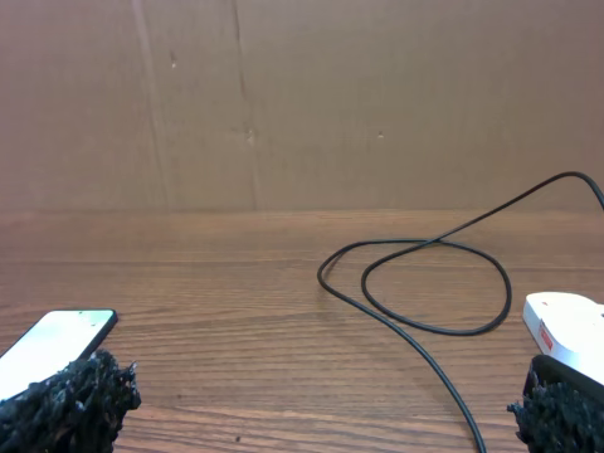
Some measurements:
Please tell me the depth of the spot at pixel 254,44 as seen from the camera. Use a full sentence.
The depth of the spot at pixel 254,44 is 55.4 cm.

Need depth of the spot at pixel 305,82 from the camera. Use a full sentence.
The spot at pixel 305,82 is at a depth of 56.5 cm.

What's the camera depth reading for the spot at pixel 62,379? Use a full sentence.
The distance between the lens and the spot at pixel 62,379 is 7.7 cm.

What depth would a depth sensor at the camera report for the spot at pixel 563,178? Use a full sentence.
The distance between the lens and the spot at pixel 563,178 is 56.6 cm.

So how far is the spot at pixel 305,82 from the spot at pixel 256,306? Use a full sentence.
A straight line from the spot at pixel 305,82 to the spot at pixel 256,306 would be 31.9 cm long.

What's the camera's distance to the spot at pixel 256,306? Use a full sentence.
Seen from the camera, the spot at pixel 256,306 lies at a depth of 42.6 cm.

